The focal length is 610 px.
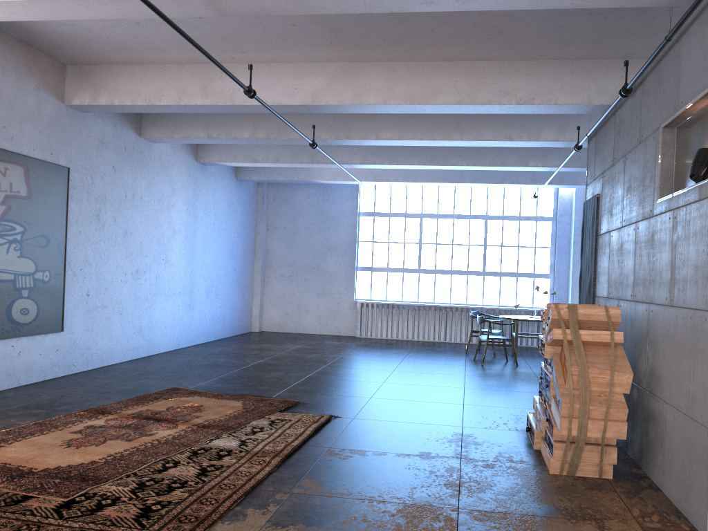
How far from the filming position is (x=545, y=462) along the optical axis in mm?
4918

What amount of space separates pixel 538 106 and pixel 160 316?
7.02m

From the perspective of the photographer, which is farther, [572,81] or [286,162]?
[286,162]

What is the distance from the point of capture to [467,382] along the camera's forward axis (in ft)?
28.6

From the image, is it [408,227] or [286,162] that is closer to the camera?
[286,162]

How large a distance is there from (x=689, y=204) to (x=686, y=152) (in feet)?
2.00

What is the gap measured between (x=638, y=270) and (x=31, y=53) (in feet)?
23.1

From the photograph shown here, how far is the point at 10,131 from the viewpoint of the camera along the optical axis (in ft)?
22.5

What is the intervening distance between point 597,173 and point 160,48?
17.3 feet

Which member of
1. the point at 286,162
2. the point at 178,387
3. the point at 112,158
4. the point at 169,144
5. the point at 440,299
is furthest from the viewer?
the point at 440,299

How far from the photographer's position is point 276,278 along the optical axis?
49.2ft

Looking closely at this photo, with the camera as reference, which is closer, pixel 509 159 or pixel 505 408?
pixel 505 408

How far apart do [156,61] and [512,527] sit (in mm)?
6656

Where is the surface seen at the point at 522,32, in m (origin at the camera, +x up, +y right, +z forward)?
(2.48, 1.43, 6.15)

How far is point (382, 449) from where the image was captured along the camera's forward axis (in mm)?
5158

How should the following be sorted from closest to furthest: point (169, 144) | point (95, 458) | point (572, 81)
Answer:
point (95, 458) < point (572, 81) < point (169, 144)

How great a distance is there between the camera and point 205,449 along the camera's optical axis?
490 cm

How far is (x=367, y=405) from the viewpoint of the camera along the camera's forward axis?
6896 mm

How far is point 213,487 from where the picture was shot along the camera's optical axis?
4.05 metres

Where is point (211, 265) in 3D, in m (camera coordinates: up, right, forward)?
(0.26, -3.40, 12.38)

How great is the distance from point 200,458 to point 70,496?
3.38ft

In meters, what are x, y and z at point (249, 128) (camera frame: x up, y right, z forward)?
(2.28, -1.98, 9.30)

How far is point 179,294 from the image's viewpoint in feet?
36.2
